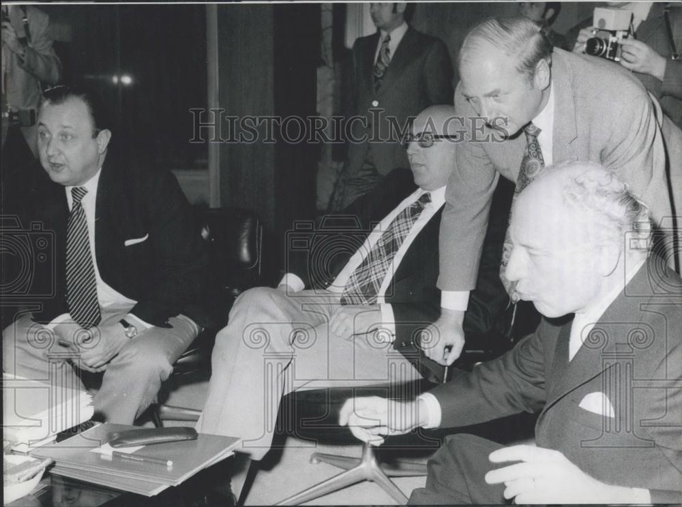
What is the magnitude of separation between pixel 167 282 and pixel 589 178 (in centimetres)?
159

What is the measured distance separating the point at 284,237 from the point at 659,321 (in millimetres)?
1427

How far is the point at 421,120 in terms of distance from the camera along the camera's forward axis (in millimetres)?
2256

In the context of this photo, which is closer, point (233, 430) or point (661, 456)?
point (661, 456)

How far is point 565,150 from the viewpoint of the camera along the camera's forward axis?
1905 millimetres

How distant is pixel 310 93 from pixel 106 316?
3.52 feet

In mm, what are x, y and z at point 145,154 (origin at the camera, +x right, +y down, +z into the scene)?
(-697, -354, 2385)

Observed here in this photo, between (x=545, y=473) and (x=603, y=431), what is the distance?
0.16 meters

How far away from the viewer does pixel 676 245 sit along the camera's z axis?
6.37 feet

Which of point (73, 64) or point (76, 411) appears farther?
point (73, 64)

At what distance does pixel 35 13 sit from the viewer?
2.18 m

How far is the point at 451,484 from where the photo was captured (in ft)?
4.74

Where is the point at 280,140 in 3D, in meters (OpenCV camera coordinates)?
(-0.21, -0.40, 2.36)

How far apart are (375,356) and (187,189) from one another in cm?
91

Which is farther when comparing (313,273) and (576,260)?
(313,273)

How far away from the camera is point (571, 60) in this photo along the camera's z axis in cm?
190

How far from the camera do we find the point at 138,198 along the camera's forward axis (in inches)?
95.0

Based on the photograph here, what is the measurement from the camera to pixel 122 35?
7.45 feet

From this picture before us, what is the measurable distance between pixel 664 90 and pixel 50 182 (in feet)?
6.63

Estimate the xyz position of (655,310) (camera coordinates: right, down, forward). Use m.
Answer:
(0.62, 0.11, 1.31)

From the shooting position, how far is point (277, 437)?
2381mm
